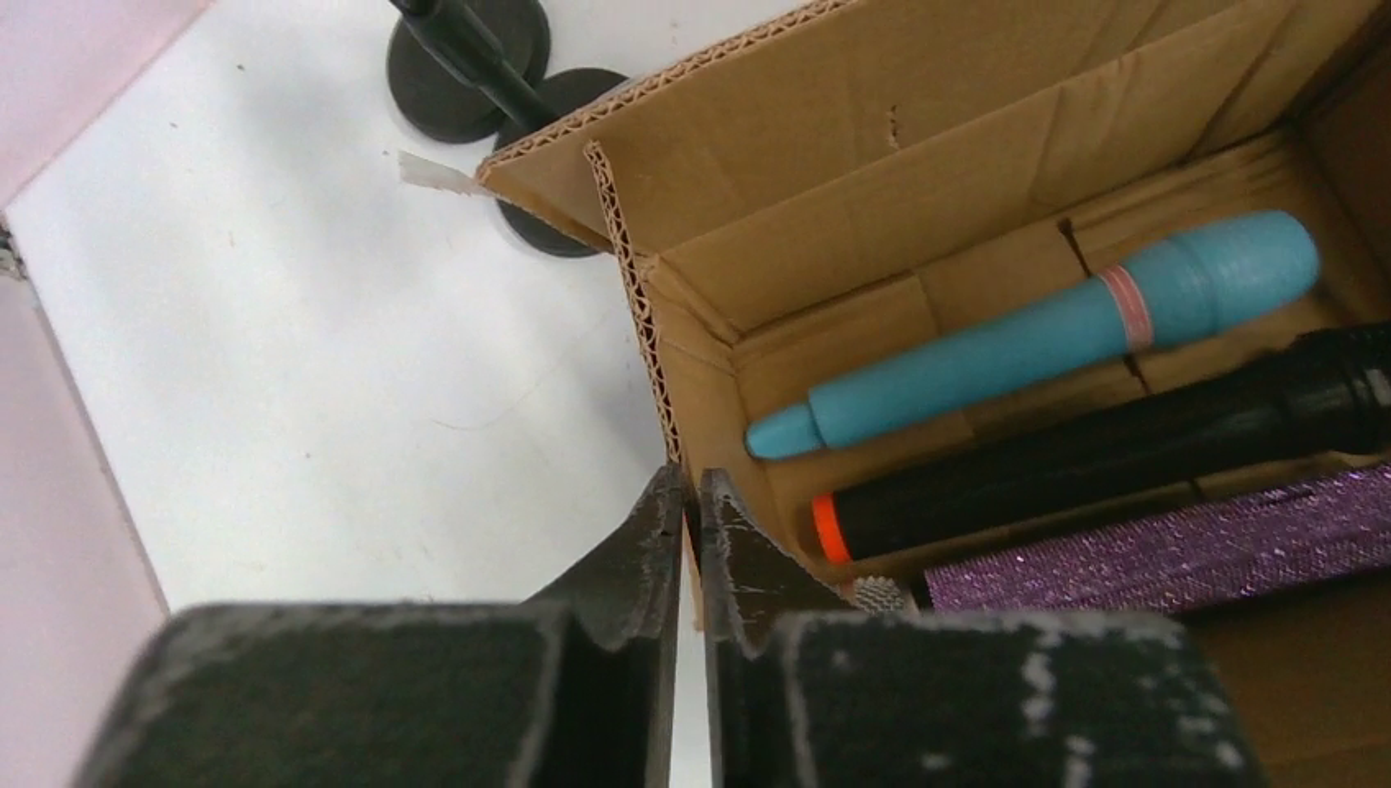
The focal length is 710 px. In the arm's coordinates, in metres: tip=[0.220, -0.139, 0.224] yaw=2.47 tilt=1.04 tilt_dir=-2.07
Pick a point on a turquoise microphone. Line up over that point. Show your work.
Turquoise microphone: pixel (1224, 271)
Where the gripper would land: (814, 491)
Offset right in the picture: about 0.164 m
Offset up in the picture: about 0.080 m
Picture right, in the arm's axes = (cos(yaw), sin(yaw)) = (cos(2.47), sin(2.47)) = (-0.783, 0.622)
Picture up, in the arm's axes = (-sin(yaw), cos(yaw)) = (-0.622, -0.783)
Move = offset right * picture right + offset up * picture up = 0.164 * (-0.783, 0.622) + 0.080 * (-0.622, -0.783) = (-0.178, 0.039) m
New position = tip + move = (0.220, -0.139) + (-0.178, 0.039) = (0.042, -0.100) m
Length of the move = sqrt((-0.178)^2 + 0.039^2) = 0.182 m
Already lined up (within 0.02 m)? 0.182 >= 0.02, so no
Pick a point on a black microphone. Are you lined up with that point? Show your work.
Black microphone: pixel (1301, 403)
Where the gripper would land: (814, 491)
Offset right in the picture: about 0.186 m
Offset up in the picture: about 0.031 m
Picture right, in the arm's axes = (cos(yaw), sin(yaw)) = (cos(2.47), sin(2.47)) = (-0.783, 0.622)
Picture up, in the arm's axes = (-sin(yaw), cos(yaw)) = (-0.622, -0.783)
Move = offset right * picture right + offset up * picture up = 0.186 * (-0.783, 0.622) + 0.031 * (-0.622, -0.783) = (-0.165, 0.091) m
New position = tip + move = (0.220, -0.139) + (-0.165, 0.091) = (0.055, -0.048) m
Length of the move = sqrt((-0.165)^2 + 0.091^2) = 0.188 m
Lined up (within 0.02 m)? 0.188 >= 0.02, so no
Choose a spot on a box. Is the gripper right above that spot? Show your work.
Box: pixel (901, 160)
Where the gripper would land: (814, 491)
Offset right in the picture: about 0.047 m
Offset up in the picture: about 0.106 m
Picture right, in the arm's axes = (cos(yaw), sin(yaw)) = (cos(2.47), sin(2.47)) = (-0.783, 0.622)
Picture up, in the arm's axes = (-sin(yaw), cos(yaw)) = (-0.622, -0.783)
Move = offset right * picture right + offset up * picture up = 0.047 * (-0.783, 0.622) + 0.106 * (-0.622, -0.783) = (-0.103, -0.054) m
New position = tip + move = (0.220, -0.139) + (-0.103, -0.054) = (0.117, -0.193) m
Length of the move = sqrt((-0.103)^2 + (-0.054)^2) = 0.116 m
Lined up (within 0.02 m)? 0.116 >= 0.02, so no
